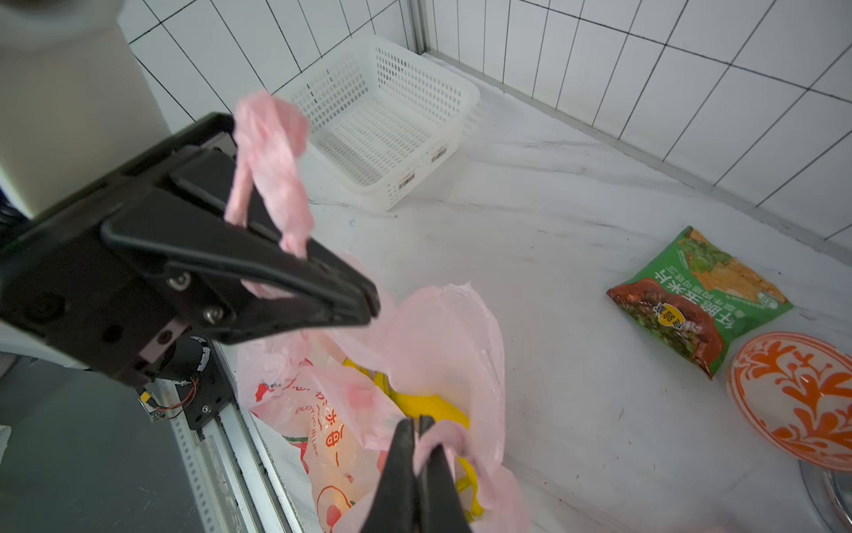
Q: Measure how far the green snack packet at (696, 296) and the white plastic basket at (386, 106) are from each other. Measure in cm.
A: roughly 62.2 centimetres
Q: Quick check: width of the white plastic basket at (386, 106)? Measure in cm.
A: roughly 27.9 centimetres
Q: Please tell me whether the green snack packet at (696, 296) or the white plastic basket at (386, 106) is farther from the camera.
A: the white plastic basket
